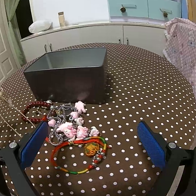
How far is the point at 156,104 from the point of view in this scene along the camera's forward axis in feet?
0.561

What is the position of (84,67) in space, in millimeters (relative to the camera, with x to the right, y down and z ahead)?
(-17, -40, 141)

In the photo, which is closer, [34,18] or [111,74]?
[111,74]

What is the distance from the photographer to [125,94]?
0.641ft

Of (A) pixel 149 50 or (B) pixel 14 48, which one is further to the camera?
(B) pixel 14 48

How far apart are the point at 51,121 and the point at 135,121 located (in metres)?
0.121

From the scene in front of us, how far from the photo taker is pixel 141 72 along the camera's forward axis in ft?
0.812

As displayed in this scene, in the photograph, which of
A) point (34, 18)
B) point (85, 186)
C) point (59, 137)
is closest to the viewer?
point (85, 186)

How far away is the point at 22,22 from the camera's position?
1545mm

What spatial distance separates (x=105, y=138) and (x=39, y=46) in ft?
4.005

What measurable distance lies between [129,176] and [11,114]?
0.745 feet

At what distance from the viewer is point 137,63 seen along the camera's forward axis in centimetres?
28.7

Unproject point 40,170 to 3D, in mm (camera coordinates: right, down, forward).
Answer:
(-69, 92, 104)

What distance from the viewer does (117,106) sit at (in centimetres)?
17.9

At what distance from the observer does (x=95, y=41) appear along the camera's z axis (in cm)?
91.2

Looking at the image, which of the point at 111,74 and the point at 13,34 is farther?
the point at 13,34

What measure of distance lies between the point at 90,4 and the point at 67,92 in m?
1.388

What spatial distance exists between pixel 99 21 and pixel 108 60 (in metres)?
1.165

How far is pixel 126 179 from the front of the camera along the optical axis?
0.312 feet

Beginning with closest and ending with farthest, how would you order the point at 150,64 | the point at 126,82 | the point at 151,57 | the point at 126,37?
the point at 126,82 → the point at 150,64 → the point at 151,57 → the point at 126,37

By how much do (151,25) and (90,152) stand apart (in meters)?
1.022

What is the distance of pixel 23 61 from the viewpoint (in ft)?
6.462

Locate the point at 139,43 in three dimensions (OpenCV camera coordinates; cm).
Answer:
(37.4, -47.4, 85.7)
